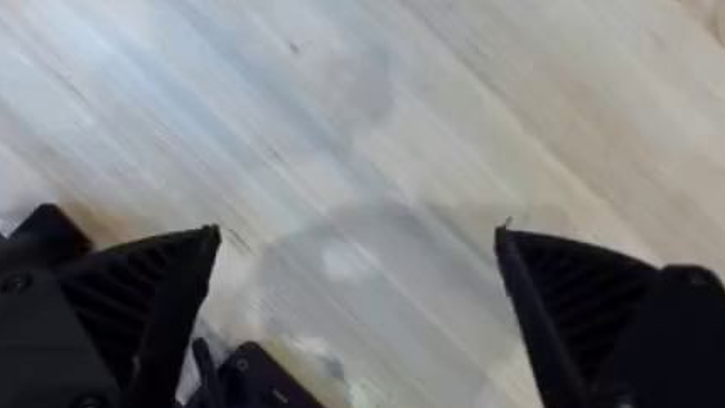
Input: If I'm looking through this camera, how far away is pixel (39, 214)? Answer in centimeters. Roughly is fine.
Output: 43cm
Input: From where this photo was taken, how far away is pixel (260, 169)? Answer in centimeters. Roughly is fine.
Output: 43cm
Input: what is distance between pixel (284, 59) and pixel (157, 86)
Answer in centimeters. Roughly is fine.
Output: 9cm
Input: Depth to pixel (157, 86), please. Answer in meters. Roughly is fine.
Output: 0.43m
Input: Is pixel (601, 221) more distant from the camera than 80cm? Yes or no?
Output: No
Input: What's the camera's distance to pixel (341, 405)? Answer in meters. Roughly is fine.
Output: 0.45m
